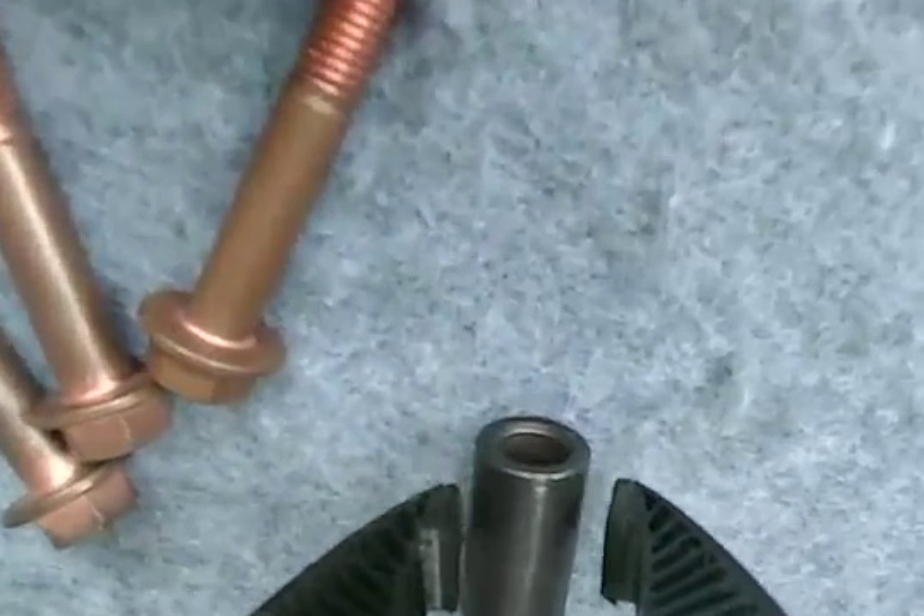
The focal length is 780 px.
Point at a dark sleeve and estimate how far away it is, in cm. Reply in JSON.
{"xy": [527, 570], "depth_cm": 11.2}
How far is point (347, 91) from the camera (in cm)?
10.0
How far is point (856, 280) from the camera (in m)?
0.12
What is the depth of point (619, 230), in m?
0.11
